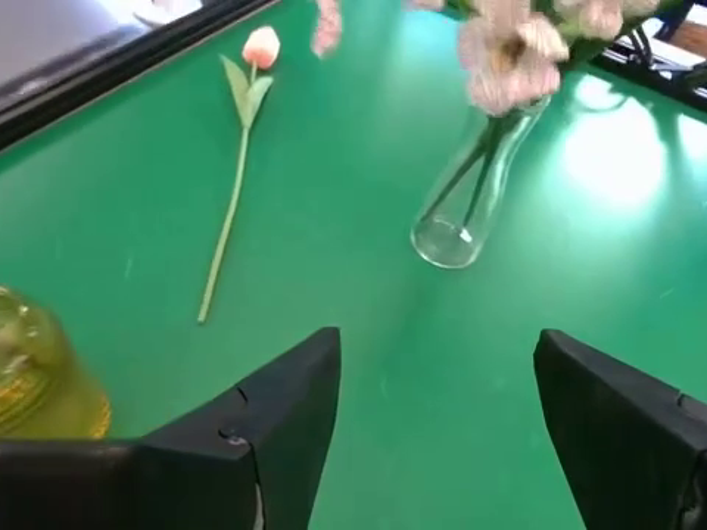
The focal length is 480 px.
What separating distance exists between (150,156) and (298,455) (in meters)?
0.379

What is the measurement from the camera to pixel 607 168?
48.9 cm

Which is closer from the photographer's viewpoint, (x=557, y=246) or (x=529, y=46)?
(x=529, y=46)

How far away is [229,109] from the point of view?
0.454 m

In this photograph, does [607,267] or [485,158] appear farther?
[607,267]

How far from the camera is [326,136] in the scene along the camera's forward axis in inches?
17.72

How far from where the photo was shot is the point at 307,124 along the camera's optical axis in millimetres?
457

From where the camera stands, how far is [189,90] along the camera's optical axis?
46.4cm

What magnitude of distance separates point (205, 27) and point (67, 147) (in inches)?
8.93

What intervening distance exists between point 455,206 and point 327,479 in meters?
0.201

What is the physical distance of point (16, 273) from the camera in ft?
1.046

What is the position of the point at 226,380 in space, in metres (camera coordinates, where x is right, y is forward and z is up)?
(-0.077, 0.295, -0.071)

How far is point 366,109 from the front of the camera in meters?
0.486

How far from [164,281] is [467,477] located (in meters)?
0.233

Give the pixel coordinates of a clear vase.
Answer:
(473, 192)

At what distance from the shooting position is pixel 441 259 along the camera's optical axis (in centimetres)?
37.0

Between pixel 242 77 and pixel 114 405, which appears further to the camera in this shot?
pixel 242 77

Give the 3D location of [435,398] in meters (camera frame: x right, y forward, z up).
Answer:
(0.053, 0.305, -0.086)
